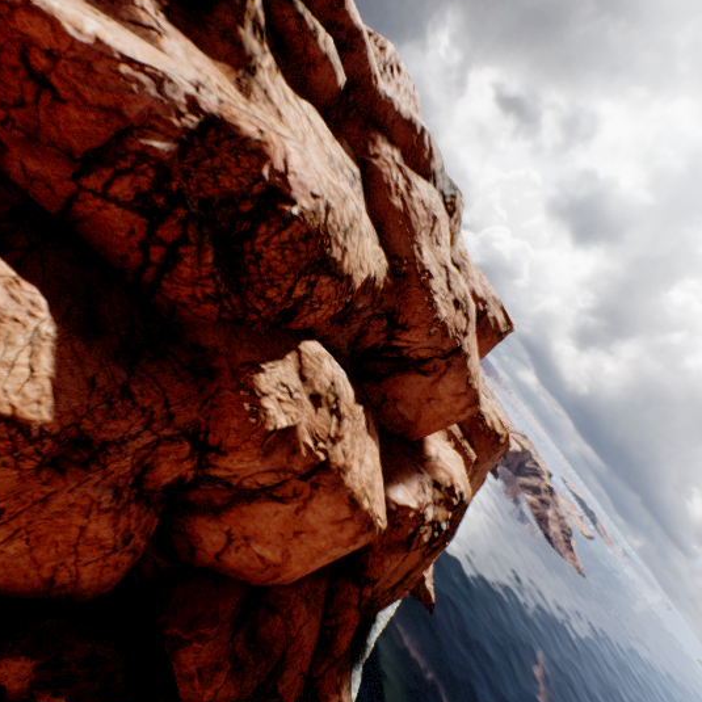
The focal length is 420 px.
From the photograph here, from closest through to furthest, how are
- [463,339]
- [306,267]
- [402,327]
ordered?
[306,267], [402,327], [463,339]

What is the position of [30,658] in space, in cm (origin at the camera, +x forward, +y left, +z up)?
(1650, 1286, -1233)

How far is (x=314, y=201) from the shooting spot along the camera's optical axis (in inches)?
781

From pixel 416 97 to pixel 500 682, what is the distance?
70.0m

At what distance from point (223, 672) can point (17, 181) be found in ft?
85.2

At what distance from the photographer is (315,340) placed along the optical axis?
992 inches

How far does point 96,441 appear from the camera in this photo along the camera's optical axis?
16.8m

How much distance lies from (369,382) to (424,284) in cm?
938

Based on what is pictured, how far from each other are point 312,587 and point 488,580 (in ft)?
185

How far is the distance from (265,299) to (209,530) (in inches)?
554

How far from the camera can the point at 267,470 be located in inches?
844

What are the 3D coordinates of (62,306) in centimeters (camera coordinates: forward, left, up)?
(1410, 977, 151)

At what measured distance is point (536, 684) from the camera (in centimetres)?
6226

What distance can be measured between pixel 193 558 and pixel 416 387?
66.6ft

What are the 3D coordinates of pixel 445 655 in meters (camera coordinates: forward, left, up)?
(48.19, -10.91, -35.20)

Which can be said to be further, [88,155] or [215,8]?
[215,8]

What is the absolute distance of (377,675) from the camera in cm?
3774

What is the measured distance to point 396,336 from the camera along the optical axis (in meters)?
30.9

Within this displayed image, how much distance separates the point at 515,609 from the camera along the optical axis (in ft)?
243

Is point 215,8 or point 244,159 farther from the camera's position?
point 215,8

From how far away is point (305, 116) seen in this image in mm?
24396

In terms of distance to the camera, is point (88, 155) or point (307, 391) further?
point (307, 391)

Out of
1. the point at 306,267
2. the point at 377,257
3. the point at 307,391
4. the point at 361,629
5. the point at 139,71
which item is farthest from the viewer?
the point at 361,629
